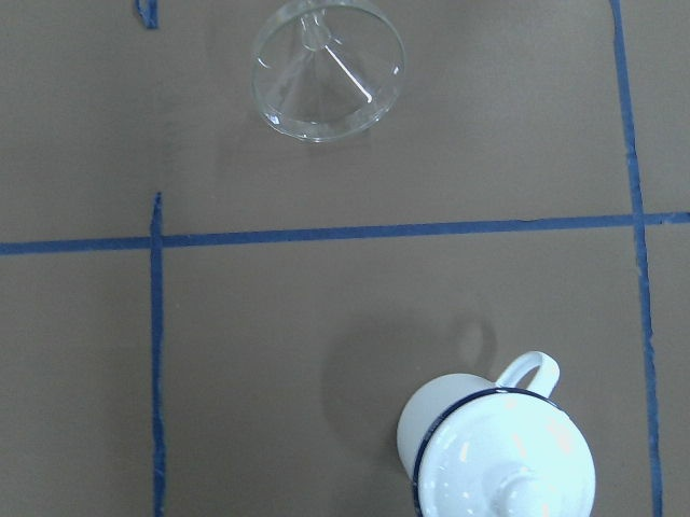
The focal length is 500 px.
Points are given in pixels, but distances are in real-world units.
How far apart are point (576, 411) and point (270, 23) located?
0.410 m

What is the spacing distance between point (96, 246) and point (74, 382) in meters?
0.108

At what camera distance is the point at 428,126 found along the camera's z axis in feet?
1.373

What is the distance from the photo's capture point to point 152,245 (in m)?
0.398

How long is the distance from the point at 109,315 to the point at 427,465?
265 mm

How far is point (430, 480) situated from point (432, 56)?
1.081 ft

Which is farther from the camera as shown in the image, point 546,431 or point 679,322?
point 679,322

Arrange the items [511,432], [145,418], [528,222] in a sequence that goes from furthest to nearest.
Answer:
1. [528,222]
2. [145,418]
3. [511,432]

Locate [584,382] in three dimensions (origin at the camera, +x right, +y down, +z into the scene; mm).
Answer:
(198, 101, 414)

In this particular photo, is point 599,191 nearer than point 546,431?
No

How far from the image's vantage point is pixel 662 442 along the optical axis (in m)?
0.415

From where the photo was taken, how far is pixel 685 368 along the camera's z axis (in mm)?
420

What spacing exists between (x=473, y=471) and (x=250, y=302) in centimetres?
20.6

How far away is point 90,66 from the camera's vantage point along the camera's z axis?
1.326ft

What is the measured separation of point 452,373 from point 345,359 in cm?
8.8

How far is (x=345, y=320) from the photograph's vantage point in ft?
1.327

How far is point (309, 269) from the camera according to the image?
405 millimetres

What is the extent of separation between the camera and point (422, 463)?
30.4 centimetres

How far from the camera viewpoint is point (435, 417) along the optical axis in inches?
13.07

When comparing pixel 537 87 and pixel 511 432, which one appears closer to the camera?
pixel 511 432

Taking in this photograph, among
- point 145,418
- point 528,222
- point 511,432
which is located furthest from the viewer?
point 528,222

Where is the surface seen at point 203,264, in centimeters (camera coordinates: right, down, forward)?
(-11.3, 0.3, 40.0)

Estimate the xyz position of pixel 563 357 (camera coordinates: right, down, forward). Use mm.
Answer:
(181, 80, 414)
